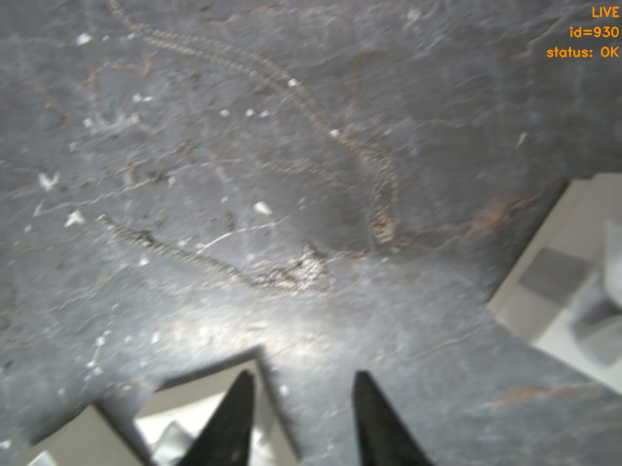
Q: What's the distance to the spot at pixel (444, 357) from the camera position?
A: The spot at pixel (444, 357) lies at roughly 15 centimeters from the camera.
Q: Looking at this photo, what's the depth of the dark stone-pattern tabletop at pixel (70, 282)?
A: Seen from the camera, the dark stone-pattern tabletop at pixel (70, 282) lies at a depth of 15 centimeters.
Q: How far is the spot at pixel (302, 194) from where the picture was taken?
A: The camera's distance to the spot at pixel (302, 194) comes out to 14 centimeters.
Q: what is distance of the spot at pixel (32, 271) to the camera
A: From the lens, the spot at pixel (32, 271) is about 15 centimeters away.
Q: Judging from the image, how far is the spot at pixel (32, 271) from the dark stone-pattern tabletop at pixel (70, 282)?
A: distance from the spot at pixel (32, 271) to the dark stone-pattern tabletop at pixel (70, 282) is roughly 2 centimeters
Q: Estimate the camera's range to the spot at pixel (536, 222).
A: The distance between the lens and the spot at pixel (536, 222) is 14 centimeters.
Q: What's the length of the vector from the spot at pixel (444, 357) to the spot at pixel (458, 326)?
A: From the spot at pixel (444, 357) to the spot at pixel (458, 326) it is 2 centimeters.
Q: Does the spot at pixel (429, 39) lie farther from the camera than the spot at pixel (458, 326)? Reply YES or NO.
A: NO.
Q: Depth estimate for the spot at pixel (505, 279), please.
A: The spot at pixel (505, 279) is at a depth of 14 centimeters.
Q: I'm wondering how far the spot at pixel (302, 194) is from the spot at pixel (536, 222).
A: The actual distance between the spot at pixel (536, 222) and the spot at pixel (302, 194) is close to 12 centimeters.
